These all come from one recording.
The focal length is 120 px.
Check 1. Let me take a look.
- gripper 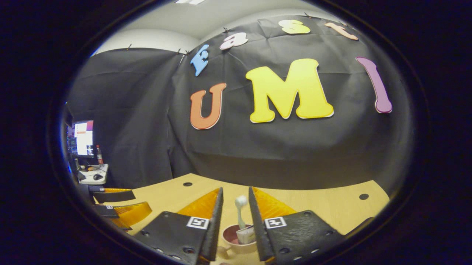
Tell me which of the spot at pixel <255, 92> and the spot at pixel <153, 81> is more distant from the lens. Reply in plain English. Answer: Out of the spot at pixel <255, 92> and the spot at pixel <153, 81>, the one further from the camera is the spot at pixel <153, 81>.
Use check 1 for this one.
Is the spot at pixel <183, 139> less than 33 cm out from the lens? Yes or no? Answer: No.
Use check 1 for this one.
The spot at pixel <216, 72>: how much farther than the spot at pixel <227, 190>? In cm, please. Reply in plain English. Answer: The depth offset of the spot at pixel <216, 72> relative to the spot at pixel <227, 190> is 18.2 cm.
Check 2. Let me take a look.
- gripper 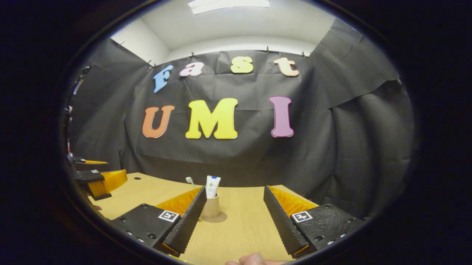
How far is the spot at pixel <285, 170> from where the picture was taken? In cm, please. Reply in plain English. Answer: Looking through the camera, the spot at pixel <285, 170> is about 67.1 cm away.
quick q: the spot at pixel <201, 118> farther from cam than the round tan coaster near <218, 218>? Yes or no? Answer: Yes.
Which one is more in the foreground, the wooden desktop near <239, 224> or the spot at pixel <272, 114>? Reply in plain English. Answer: Between the spot at pixel <272, 114> and the wooden desktop near <239, 224>, the nearer to the camera turns out to be the wooden desktop near <239, 224>.
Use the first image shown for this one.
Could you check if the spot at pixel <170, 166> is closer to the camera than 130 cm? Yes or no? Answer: Yes.
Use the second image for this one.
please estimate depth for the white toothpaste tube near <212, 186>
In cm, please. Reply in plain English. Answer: The white toothpaste tube near <212, 186> lies at roughly 35.7 cm from the camera.
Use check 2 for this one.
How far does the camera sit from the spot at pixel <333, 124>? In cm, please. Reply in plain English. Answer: From where the picture was taken, the spot at pixel <333, 124> is about 63.9 cm away.
